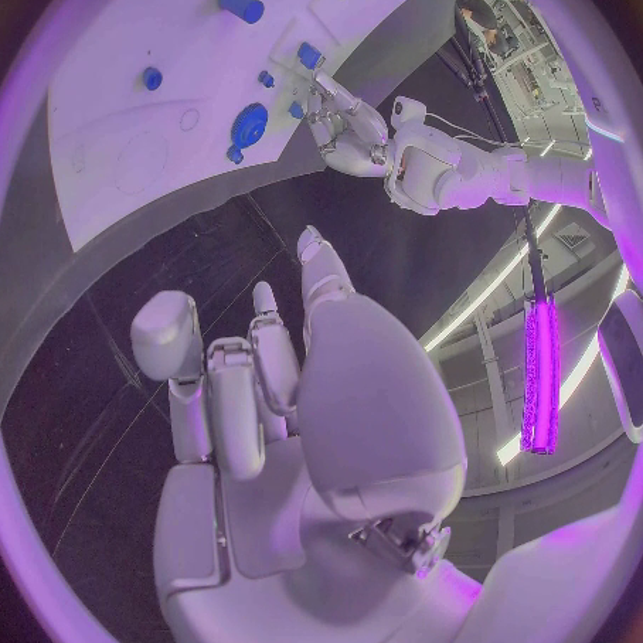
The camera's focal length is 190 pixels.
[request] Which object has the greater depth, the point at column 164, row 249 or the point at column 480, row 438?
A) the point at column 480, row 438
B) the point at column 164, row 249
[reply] A) the point at column 480, row 438
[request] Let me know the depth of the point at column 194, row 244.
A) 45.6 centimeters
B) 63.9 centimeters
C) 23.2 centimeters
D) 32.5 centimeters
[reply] B) 63.9 centimeters
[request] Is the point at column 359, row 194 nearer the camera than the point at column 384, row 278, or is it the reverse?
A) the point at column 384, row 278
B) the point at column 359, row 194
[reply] B) the point at column 359, row 194
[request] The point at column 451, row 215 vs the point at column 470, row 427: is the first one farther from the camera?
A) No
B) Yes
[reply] A) No
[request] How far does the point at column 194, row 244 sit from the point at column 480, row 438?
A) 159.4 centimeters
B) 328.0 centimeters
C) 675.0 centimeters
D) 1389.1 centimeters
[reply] B) 328.0 centimeters
